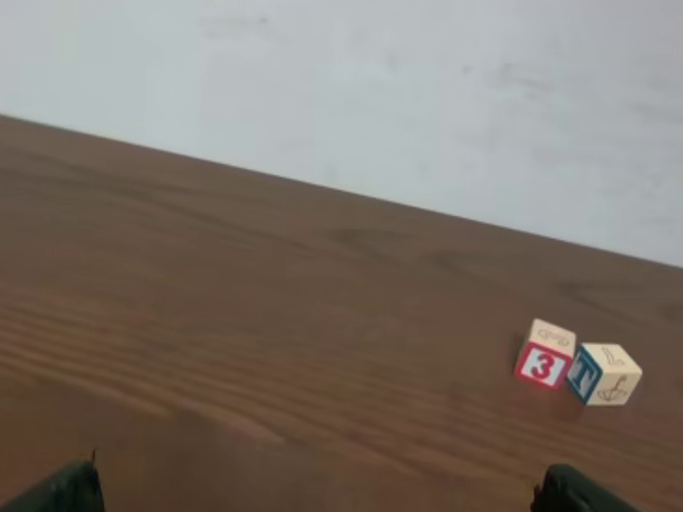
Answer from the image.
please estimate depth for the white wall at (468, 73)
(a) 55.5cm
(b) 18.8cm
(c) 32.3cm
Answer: a
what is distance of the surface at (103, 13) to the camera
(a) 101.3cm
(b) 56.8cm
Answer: b
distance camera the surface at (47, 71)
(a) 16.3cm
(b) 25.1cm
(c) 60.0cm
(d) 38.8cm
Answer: c
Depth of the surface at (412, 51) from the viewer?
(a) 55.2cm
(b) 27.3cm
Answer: a
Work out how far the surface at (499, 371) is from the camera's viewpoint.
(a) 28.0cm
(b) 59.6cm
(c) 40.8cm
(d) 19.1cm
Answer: c
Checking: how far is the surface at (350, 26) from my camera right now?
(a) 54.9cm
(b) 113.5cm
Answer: a
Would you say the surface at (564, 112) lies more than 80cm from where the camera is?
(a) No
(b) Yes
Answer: a
